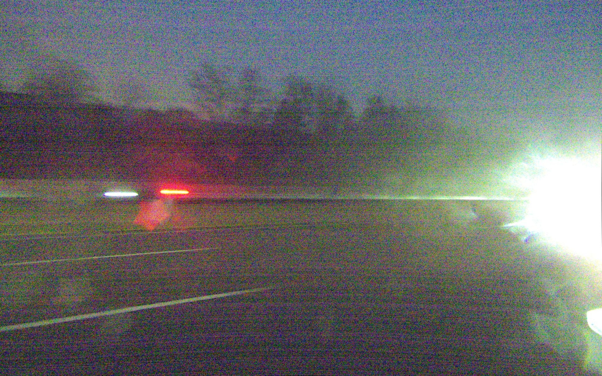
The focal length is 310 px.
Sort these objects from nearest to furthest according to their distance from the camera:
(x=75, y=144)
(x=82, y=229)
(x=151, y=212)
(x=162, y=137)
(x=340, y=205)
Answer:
(x=82, y=229)
(x=151, y=212)
(x=340, y=205)
(x=75, y=144)
(x=162, y=137)

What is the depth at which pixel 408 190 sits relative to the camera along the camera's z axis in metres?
54.2

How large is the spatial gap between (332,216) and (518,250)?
9.09 m

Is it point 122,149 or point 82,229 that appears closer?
point 82,229

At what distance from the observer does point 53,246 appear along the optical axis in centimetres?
779

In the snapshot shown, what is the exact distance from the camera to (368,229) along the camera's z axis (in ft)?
40.2

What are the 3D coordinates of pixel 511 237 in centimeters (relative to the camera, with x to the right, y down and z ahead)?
(708, 153, 1049)

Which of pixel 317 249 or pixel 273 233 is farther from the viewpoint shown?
pixel 273 233

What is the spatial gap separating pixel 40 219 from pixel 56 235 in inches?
49.5

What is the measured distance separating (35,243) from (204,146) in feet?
117

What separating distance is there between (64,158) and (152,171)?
834cm

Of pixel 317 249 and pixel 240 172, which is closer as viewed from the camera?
pixel 317 249

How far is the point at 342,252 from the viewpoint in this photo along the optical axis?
7480mm

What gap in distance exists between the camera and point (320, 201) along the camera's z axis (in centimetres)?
1612

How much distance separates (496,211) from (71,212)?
27.1 metres

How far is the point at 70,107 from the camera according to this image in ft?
115

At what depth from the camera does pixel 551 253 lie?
26.0 feet

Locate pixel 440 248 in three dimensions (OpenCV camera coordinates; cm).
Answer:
(360, 148, 807)

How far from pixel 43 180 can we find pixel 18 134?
910 cm

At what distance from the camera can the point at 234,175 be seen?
41.5 meters

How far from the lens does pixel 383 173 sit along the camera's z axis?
181 feet

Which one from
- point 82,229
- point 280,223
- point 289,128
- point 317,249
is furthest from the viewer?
point 289,128

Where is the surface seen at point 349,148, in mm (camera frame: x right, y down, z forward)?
(8941, -7651, 59310)
